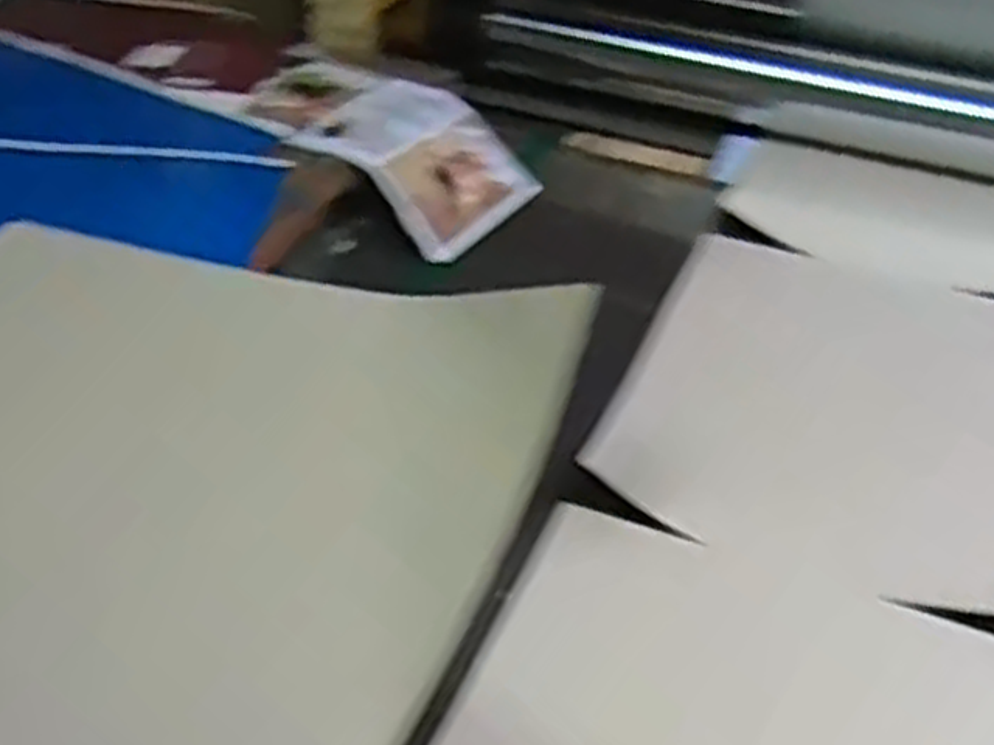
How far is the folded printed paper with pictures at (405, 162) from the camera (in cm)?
123.5
